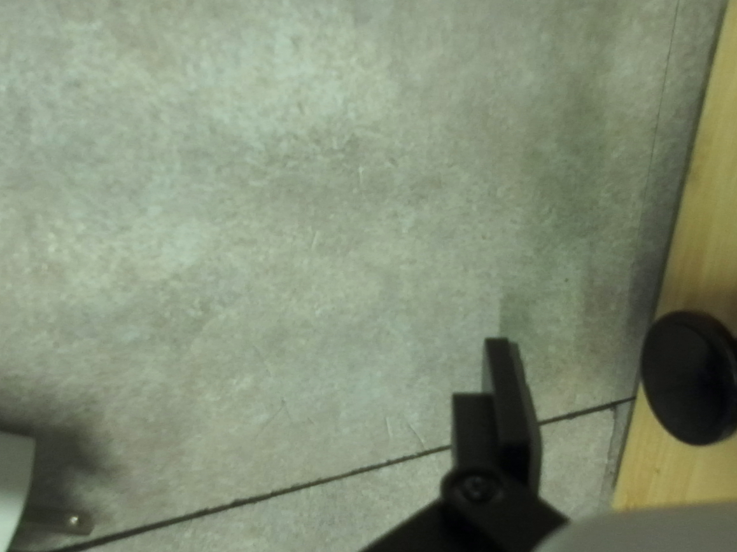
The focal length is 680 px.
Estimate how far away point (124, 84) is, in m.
0.123
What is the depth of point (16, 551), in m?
0.157
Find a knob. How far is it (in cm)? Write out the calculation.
Pixel: (700, 390)
Endpoints: (698, 446), (727, 329)
Size in pixels = sqrt((727 - 698)^2 + (446 - 329)^2) = 121 px
True size: about 3.0 cm
Distance from the camera = focal length * true size / size in pixels = 680 * 3.0 / 121 = 16.9 cm
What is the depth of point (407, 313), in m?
0.170
